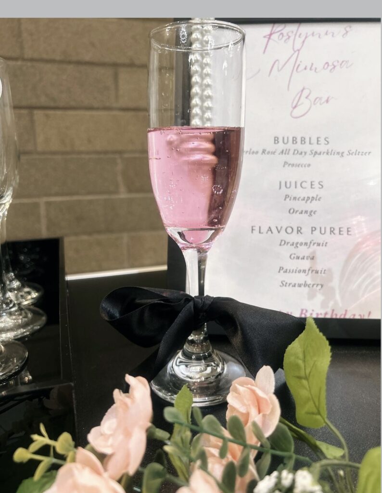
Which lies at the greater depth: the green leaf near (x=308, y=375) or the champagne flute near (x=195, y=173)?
champagne flute

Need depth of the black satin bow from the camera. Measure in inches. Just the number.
14.6

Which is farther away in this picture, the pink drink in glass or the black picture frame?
black picture frame

